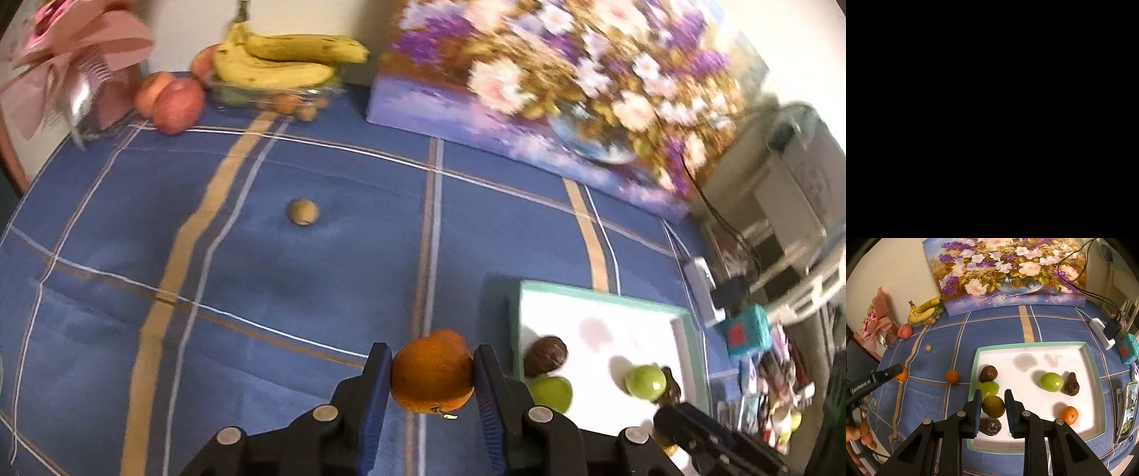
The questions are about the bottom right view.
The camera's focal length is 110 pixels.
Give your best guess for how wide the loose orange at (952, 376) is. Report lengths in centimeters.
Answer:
3.7
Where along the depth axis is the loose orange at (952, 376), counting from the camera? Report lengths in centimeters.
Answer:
25.5
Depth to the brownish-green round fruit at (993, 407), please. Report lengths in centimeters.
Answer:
10.7
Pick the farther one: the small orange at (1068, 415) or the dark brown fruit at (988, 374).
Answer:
dark brown fruit
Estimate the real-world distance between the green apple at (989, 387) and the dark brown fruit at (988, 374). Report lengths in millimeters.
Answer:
32
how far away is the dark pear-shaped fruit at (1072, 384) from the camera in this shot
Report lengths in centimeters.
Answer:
17.9
